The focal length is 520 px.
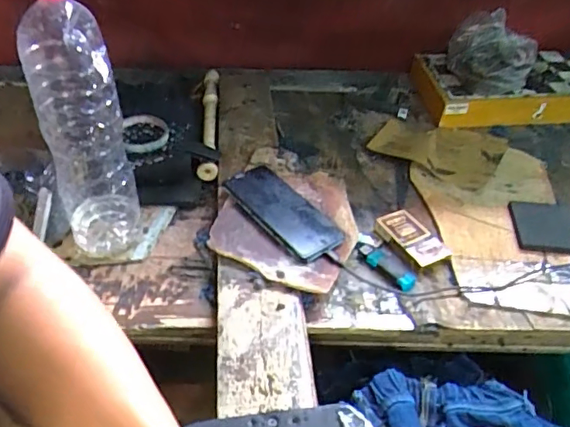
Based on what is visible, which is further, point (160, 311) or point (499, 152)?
point (499, 152)

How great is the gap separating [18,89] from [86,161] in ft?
1.596

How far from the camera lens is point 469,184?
0.794m

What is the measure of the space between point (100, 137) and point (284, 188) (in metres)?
0.249

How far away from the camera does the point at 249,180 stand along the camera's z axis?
704mm

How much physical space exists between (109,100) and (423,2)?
2.337ft

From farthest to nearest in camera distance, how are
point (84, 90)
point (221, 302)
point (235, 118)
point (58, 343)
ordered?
point (235, 118) → point (221, 302) → point (84, 90) → point (58, 343)

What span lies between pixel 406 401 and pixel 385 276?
15.8cm

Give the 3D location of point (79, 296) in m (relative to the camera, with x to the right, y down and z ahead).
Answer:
(-0.151, 0.061, 0.381)

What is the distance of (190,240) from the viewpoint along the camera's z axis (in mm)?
687

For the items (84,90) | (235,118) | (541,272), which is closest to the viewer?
(84,90)

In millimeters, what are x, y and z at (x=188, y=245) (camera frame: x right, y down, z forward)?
(-125, 42, 677)

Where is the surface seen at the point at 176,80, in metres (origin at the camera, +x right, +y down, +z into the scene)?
(-0.216, -0.266, 1.043)

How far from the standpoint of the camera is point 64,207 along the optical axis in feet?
2.082

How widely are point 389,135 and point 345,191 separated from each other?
0.189 meters

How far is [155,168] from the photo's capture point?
2.424ft

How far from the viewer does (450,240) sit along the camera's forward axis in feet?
2.334

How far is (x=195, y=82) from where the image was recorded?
3.333ft

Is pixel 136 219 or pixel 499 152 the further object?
pixel 499 152

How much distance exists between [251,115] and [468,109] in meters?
0.383

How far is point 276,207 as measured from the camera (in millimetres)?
671

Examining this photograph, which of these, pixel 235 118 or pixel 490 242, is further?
pixel 235 118

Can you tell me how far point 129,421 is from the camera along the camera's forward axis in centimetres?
33.6
